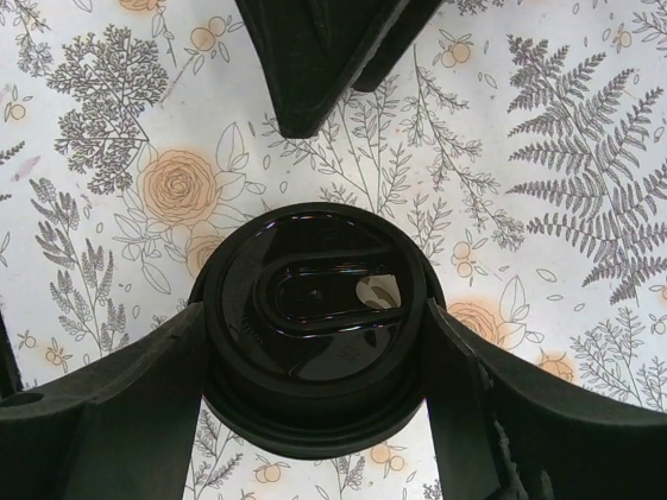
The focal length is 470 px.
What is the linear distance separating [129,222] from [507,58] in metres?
0.219

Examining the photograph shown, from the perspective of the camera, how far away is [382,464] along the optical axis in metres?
0.256

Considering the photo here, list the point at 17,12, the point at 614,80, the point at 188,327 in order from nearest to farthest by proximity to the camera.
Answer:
1. the point at 188,327
2. the point at 17,12
3. the point at 614,80

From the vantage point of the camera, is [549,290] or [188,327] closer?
[188,327]

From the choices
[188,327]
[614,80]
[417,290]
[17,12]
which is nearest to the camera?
[188,327]

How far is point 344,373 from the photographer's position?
13.3 centimetres

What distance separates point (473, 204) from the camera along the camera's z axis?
0.832 ft

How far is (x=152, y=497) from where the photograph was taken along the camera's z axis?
3.62 inches

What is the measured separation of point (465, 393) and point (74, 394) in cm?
7.5

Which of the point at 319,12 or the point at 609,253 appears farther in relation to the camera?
the point at 609,253

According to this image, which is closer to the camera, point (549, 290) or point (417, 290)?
point (417, 290)

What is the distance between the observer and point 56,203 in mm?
238

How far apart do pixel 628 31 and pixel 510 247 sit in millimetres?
133

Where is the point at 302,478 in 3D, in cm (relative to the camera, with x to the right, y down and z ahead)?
(-1.7, 12.5, 25.3)

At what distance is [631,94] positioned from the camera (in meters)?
0.258

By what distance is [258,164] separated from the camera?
0.244 meters

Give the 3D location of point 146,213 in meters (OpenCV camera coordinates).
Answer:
(-0.098, -0.019, 0.241)

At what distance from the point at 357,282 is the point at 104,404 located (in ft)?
0.306

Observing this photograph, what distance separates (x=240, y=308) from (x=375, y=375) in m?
0.045

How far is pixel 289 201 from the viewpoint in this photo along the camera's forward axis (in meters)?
0.247

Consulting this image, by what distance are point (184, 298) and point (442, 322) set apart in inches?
6.32

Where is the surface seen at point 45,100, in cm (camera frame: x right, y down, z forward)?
(-14.8, -7.7, 23.5)

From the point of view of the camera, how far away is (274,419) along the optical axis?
0.436 ft
